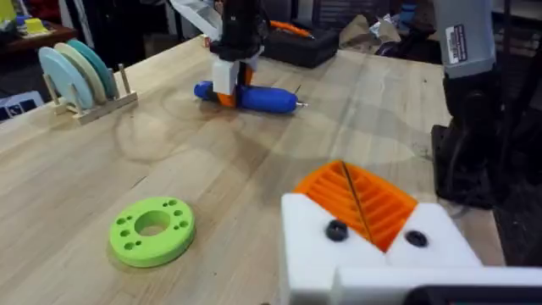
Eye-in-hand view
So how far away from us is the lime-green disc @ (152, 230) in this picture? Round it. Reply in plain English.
From where the picture was taken, the lime-green disc @ (152, 230) is about 14in away.
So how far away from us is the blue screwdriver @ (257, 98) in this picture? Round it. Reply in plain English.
From where the picture was taken, the blue screwdriver @ (257, 98) is about 23in away.
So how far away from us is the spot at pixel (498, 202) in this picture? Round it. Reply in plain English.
From where the picture was taken, the spot at pixel (498, 202) is about 16in away.
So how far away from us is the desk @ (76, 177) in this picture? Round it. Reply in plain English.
From where the picture was taken, the desk @ (76, 177) is about 17in away.
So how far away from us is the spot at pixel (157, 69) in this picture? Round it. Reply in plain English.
From where the picture was taken, the spot at pixel (157, 69) is about 30in away.
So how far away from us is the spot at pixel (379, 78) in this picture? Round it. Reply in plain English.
From where the picture was taken, the spot at pixel (379, 78) is about 30in away.
